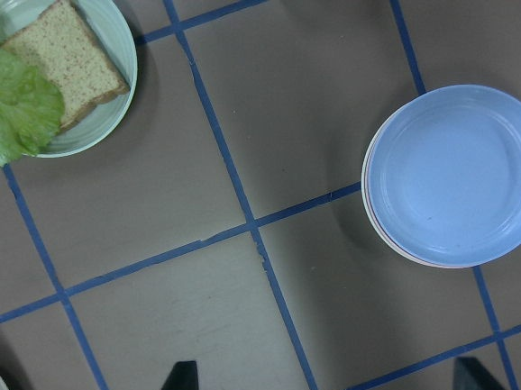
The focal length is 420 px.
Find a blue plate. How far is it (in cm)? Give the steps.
Position in the image: (461, 162)
Edges: (428, 92), (494, 258)
Size in the image = sqrt((494 - 428)**2 + (258 - 92)**2) = 179 px
Physical size ~ 20.2 cm
Depth = focal length * physical size / size in the image = 420 * 20.2 / 179 = 47.4 cm
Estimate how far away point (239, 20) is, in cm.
47.3
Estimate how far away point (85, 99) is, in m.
0.450
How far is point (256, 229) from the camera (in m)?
0.500
